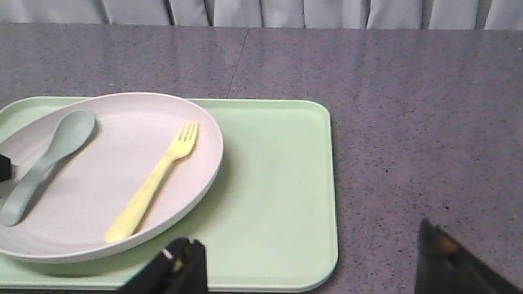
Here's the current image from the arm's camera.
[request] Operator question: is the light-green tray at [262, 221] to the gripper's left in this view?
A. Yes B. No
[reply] A.
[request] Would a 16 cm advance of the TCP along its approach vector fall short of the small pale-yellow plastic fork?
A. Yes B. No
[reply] A.
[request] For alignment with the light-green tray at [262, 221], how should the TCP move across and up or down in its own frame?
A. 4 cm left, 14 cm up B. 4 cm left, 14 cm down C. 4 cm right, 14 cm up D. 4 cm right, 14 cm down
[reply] B.
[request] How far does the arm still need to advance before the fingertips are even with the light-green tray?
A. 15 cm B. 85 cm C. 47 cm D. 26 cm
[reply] D.
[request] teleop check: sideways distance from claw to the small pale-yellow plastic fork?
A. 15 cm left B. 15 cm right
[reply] A.
